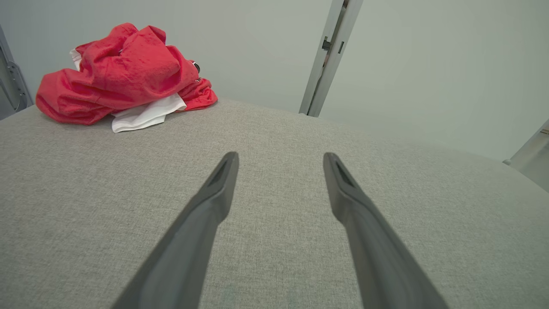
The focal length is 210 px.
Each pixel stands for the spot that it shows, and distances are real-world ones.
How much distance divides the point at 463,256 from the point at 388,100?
2.029 feet

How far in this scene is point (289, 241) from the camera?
7.85 inches

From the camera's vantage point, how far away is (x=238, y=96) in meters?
0.722

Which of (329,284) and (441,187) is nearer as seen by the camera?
(329,284)

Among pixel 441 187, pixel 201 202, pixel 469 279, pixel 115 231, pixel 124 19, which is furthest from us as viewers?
pixel 124 19

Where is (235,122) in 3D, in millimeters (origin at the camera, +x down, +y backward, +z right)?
(-43, -350, -65)

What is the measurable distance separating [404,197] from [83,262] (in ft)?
1.140

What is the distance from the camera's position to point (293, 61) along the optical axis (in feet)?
2.167

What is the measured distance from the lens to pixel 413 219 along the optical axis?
0.830 ft

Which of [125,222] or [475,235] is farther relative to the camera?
[475,235]

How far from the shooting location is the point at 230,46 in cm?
63.3

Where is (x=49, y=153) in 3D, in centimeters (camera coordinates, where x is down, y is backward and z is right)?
(0.7, -22.1, -25.1)

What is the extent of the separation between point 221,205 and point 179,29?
0.691m

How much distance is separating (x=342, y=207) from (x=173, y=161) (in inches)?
8.74

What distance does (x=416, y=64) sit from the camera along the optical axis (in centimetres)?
66.6

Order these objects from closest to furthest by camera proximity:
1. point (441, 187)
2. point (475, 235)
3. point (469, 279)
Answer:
1. point (469, 279)
2. point (475, 235)
3. point (441, 187)

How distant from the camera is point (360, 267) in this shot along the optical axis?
0.063m

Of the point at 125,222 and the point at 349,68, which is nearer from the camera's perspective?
the point at 125,222

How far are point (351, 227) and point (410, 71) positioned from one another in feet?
2.595

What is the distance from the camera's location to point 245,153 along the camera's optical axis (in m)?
0.284

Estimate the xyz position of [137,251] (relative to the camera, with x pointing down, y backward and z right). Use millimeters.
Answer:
(85, -165, -111)

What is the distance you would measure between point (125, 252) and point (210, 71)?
0.616m

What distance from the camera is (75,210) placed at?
0.178 metres
